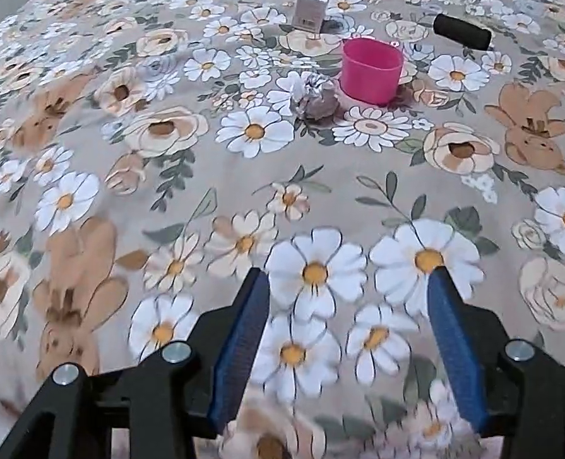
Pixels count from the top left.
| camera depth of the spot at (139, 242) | 0.305m. |
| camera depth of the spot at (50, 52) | 0.568m. |
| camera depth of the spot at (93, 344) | 0.260m. |
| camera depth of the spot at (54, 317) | 0.271m. |
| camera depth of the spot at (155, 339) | 0.255m. |
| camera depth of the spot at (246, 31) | 0.499m. |
